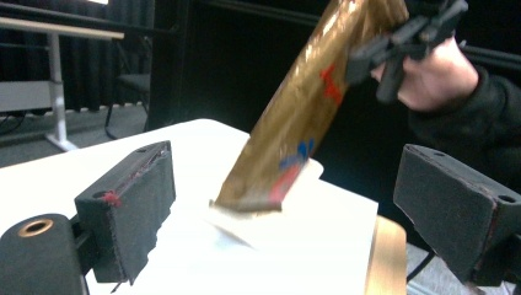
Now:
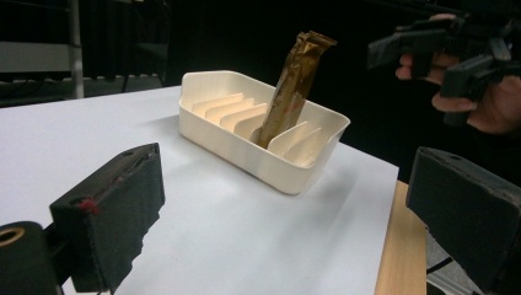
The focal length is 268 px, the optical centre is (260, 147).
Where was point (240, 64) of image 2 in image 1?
[222, 93]
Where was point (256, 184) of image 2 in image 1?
[232, 241]
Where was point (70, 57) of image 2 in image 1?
[51, 93]
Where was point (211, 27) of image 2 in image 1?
[193, 59]
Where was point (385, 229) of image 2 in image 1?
[364, 279]
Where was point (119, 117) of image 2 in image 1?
[93, 174]
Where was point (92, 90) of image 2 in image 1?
[75, 123]
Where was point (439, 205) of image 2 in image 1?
on the gripper
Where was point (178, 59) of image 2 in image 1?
[161, 92]
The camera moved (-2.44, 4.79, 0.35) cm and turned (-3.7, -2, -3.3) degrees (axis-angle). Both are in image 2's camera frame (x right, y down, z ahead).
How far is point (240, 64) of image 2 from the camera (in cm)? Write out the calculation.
Match in image 1: (222, 93)
Lens distortion: small
Without the rotation = (222, 93) rotated by (3.7, 2, 3.3) degrees = (235, 73)
Disparity in y = 73 - 64 = 9 px, too small to triangulate
Depth by eye ≈ 134.9 cm
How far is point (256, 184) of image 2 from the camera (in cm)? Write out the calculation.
Match in image 1: (232, 241)
Lens distortion: small
Without the rotation = (232, 241) rotated by (3.7, 2, 3.3) degrees = (237, 220)
Disparity in y = 220 - 184 = 36 px
Pixels from centre = 220 - 147 = 73 px
Depth = (focal length · move down - pixels from centre · move ahead) / disparity = (268 · 4.79 - 73 · 0.35) / 36 = (1283.72 - 25.55) / 36 = 1258.17 / 36 = 34.9 cm
